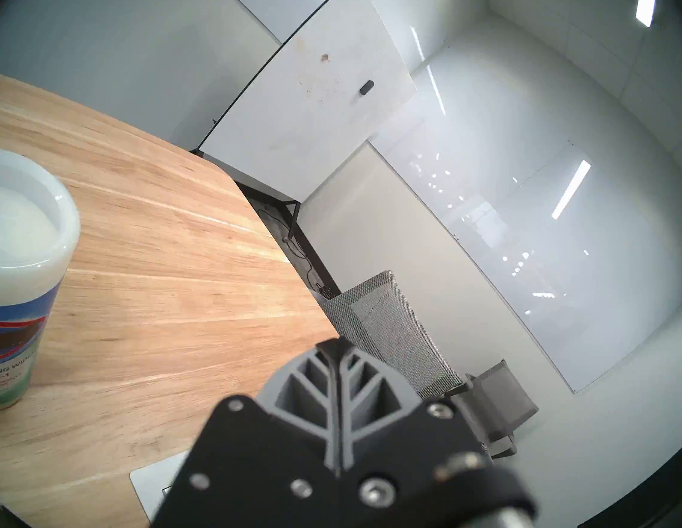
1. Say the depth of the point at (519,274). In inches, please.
Around 85.0 in
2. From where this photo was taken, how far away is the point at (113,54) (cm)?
Around 130.3 cm
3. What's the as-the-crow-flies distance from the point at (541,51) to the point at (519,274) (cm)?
Around 204.0 cm
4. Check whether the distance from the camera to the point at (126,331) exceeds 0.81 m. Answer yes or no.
No
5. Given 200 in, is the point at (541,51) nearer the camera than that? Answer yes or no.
Yes
